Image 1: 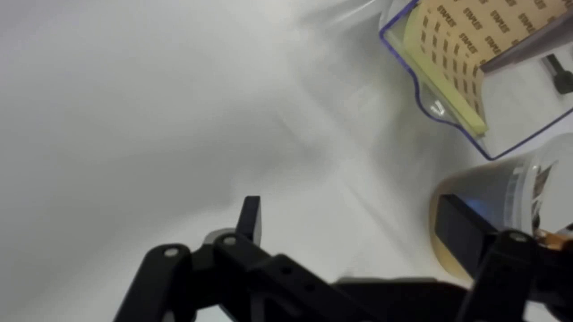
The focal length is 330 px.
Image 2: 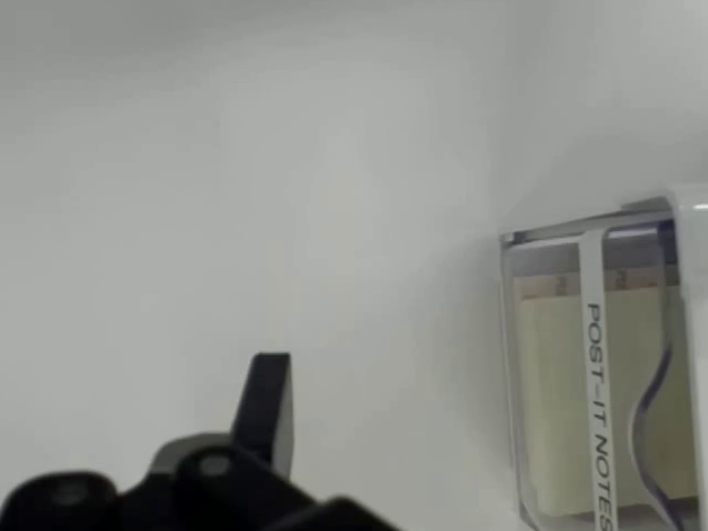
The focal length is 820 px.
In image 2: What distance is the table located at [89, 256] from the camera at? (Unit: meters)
0.300 meters
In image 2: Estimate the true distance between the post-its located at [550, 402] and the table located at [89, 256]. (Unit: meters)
0.176 meters
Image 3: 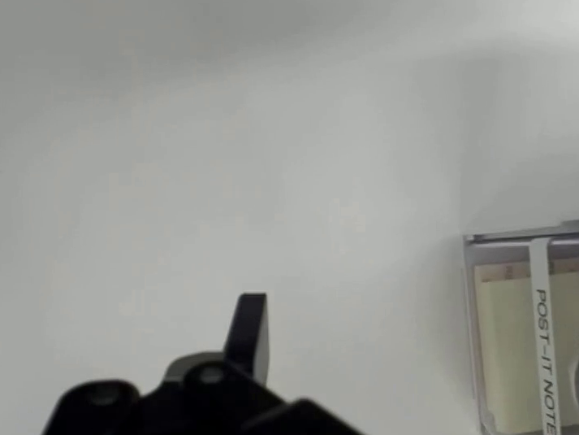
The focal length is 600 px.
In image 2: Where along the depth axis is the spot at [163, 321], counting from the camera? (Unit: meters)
0.303 meters
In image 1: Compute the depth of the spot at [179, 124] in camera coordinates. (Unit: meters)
0.177 meters
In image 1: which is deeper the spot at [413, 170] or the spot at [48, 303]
the spot at [413, 170]
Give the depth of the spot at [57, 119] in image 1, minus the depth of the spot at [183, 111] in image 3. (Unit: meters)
-0.172 meters
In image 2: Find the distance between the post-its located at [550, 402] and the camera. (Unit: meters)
0.293 meters
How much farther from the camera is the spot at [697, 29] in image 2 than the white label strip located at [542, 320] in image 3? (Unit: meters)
0.114 meters
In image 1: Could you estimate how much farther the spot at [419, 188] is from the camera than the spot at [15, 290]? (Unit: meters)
0.106 meters
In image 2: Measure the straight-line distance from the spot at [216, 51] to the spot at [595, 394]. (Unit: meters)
0.189 meters
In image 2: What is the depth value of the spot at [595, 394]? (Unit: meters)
0.212 meters
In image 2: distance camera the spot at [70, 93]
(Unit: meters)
0.302 meters
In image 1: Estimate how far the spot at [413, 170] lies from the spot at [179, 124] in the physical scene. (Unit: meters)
0.168 meters
